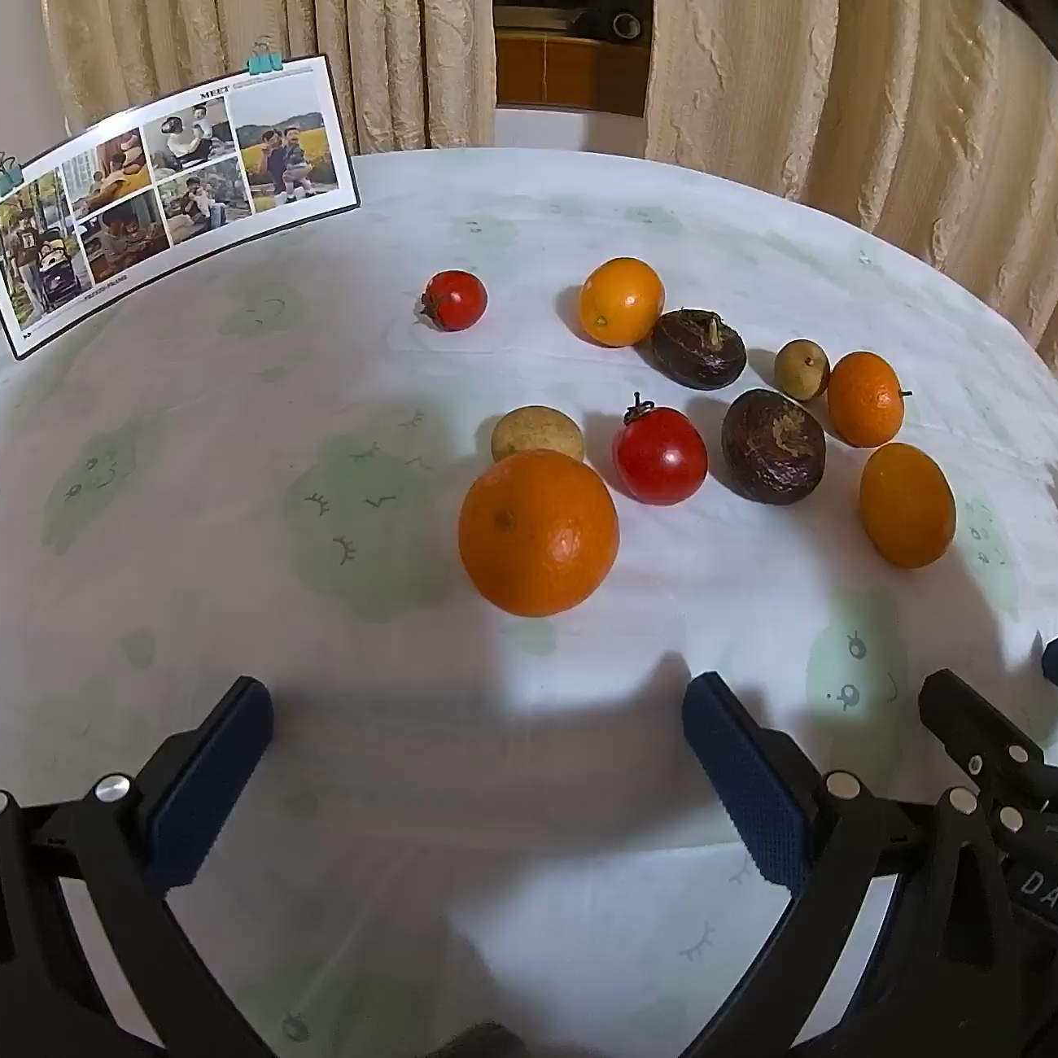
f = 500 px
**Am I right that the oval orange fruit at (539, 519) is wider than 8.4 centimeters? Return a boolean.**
False

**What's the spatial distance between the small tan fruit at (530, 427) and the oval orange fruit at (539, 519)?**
~4.3 centimeters

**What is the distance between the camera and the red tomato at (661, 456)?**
~13.3 centimeters

